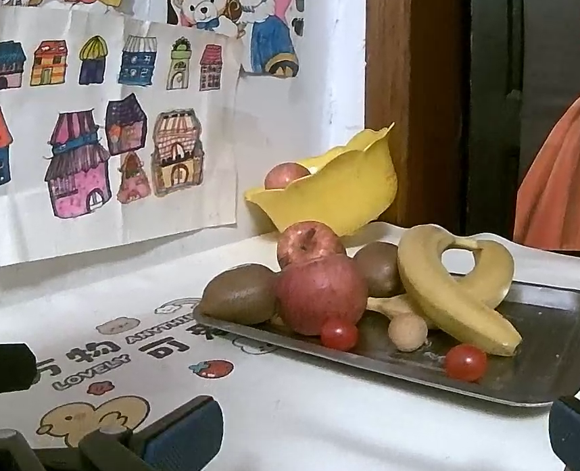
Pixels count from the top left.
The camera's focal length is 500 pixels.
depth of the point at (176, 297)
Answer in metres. Somewhere near 0.481 metres.
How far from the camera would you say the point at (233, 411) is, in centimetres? I'd estimate 27.9 centimetres.
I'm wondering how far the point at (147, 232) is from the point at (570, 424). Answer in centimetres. Around 54.0 centimetres.
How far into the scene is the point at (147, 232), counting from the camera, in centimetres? I'd estimate 58.5 centimetres.
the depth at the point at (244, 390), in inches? 11.9 inches, roughly.
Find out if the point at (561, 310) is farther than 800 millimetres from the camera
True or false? false
